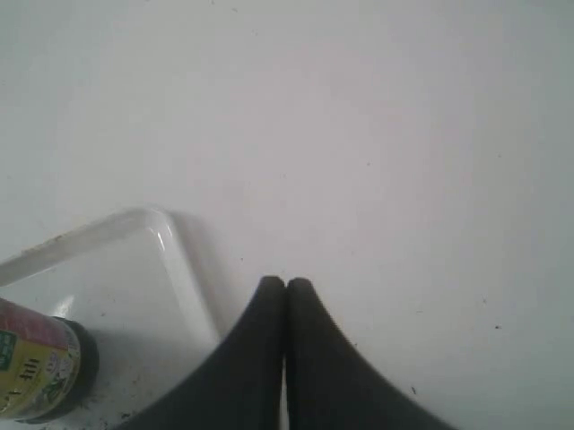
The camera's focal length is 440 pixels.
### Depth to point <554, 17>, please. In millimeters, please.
About 441 mm

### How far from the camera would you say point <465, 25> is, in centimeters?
About 44.0 cm

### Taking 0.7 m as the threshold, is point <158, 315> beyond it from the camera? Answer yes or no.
No

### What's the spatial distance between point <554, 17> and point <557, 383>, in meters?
About 0.345 m

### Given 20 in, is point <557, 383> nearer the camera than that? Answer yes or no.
Yes

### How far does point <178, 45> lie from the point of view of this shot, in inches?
About 17.3 in

